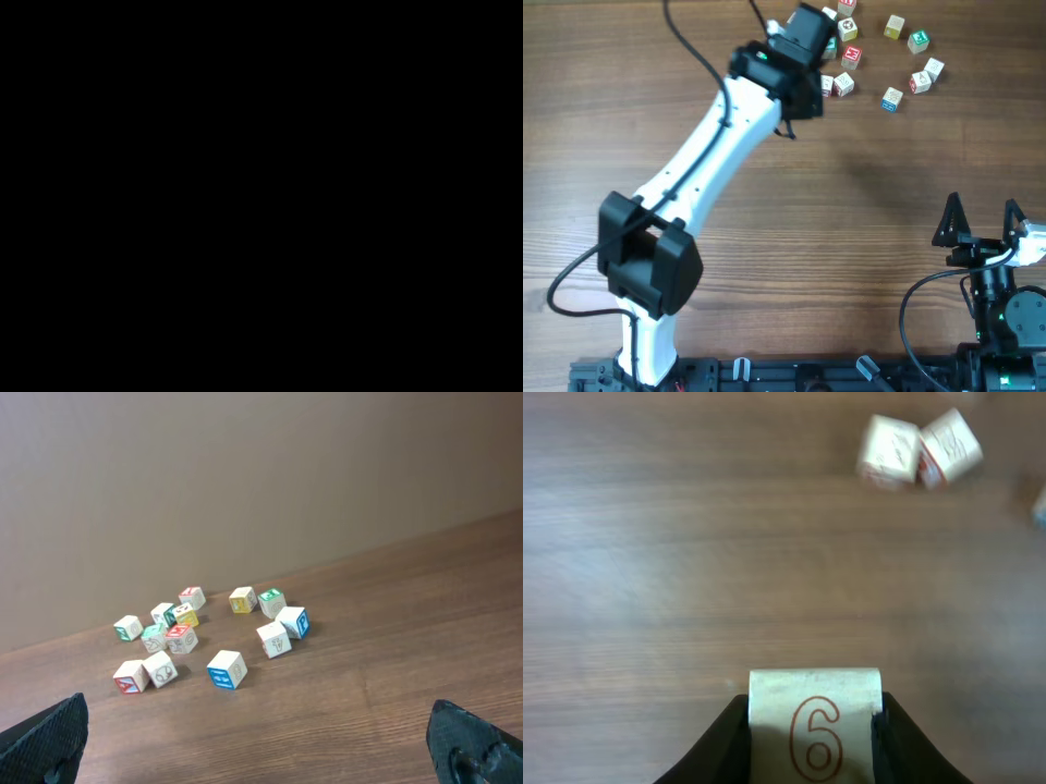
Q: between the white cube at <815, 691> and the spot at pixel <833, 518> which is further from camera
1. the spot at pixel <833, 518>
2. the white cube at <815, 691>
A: 1
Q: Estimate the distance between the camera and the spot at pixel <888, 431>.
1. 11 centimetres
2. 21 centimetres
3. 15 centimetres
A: 2
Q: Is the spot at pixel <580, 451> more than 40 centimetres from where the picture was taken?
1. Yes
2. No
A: 2
